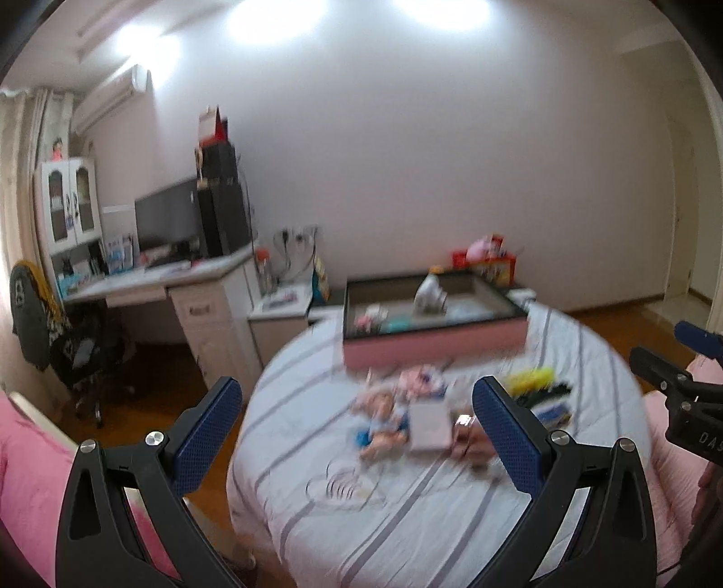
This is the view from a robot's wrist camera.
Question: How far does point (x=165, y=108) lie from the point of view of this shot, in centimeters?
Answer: Roughly 120.1 centimeters from the viewpoint.

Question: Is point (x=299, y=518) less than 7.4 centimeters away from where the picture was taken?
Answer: no

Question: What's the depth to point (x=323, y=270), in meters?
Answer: The camera is 1.469 meters from point (x=323, y=270).

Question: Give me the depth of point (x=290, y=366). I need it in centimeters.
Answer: It's roughly 39.9 centimeters from the lens.

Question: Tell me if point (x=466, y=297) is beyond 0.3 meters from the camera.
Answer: yes

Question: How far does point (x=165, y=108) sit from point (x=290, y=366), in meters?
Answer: approx 1.960 meters

